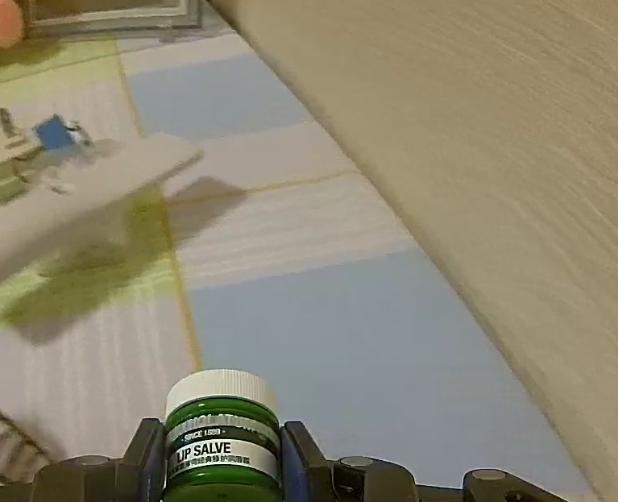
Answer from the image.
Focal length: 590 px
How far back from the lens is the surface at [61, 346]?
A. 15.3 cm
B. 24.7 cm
B
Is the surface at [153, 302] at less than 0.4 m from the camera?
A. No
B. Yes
B
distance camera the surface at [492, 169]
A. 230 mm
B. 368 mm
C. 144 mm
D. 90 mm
A
